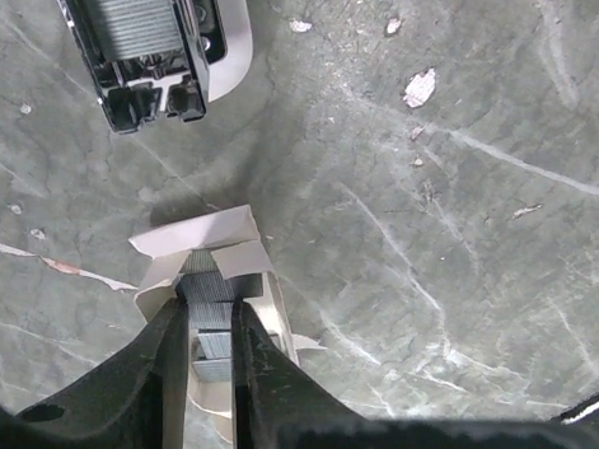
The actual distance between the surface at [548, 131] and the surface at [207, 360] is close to eleven centimetres.
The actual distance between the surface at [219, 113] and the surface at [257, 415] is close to seven centimetres.
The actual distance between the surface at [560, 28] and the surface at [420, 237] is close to six centimetres.
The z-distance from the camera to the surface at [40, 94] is eleven centimetres.
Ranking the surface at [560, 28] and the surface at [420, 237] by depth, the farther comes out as the surface at [420, 237].
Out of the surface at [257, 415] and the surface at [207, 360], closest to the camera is the surface at [257, 415].
